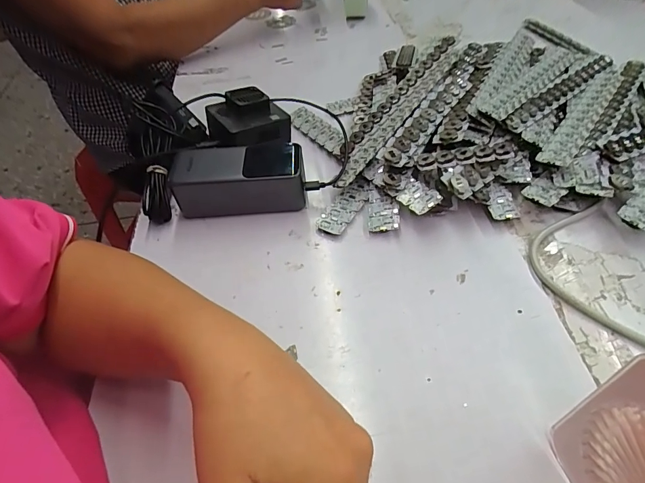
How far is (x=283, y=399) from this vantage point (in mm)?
183

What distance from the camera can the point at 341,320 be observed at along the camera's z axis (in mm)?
333

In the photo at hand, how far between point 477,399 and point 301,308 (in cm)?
15.0

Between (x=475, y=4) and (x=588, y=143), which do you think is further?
(x=475, y=4)

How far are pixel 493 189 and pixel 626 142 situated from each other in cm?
14.0

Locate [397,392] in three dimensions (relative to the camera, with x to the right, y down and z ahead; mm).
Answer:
(54, 109, 290)

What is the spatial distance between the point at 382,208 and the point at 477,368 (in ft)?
0.55

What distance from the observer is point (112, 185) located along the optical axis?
3.121ft

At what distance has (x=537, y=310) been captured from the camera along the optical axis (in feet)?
1.06

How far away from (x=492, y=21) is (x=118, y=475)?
2.587ft

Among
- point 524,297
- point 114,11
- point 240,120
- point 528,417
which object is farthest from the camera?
point 114,11

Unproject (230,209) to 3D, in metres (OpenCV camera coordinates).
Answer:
(-0.094, -0.033, 0.411)

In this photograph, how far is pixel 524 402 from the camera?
10.86 inches

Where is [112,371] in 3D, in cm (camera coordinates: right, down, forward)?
(-14.8, 9.1, 28.2)

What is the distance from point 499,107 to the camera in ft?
1.34

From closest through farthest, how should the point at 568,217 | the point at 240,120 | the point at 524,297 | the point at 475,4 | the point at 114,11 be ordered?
the point at 524,297
the point at 568,217
the point at 240,120
the point at 114,11
the point at 475,4

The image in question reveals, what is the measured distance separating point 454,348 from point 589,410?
10.4cm

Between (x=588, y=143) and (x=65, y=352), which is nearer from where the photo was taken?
(x=65, y=352)

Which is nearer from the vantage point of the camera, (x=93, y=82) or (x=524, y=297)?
(x=524, y=297)

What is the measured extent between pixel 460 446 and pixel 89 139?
83.9 centimetres

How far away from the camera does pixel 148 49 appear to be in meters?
0.60

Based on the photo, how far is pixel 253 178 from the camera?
37.8 centimetres

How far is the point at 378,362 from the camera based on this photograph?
0.998ft
